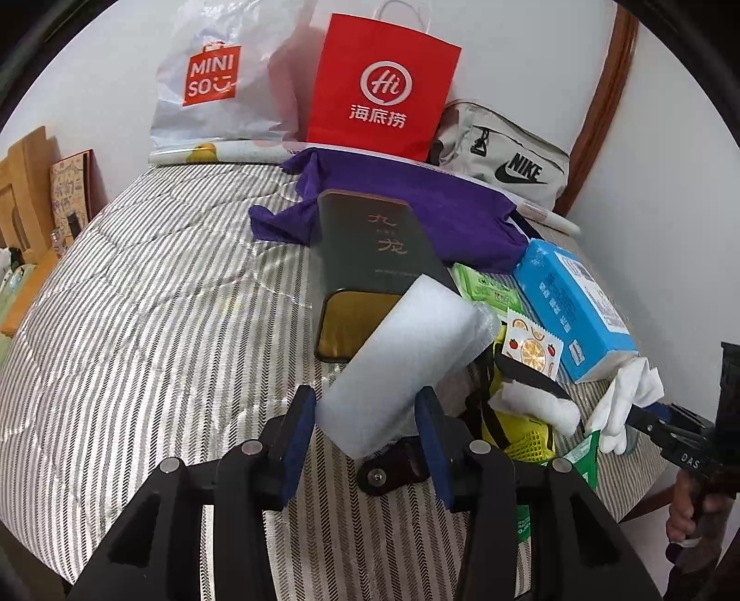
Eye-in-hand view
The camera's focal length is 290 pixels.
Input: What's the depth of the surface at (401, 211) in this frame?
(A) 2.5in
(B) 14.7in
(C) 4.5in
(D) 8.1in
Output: D
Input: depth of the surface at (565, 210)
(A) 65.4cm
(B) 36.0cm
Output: A
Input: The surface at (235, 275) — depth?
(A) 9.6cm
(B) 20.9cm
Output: B
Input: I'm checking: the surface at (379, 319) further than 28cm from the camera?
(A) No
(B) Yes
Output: A
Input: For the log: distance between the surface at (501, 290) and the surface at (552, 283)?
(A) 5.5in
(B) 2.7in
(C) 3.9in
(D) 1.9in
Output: B
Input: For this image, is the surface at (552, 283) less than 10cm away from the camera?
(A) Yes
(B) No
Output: B
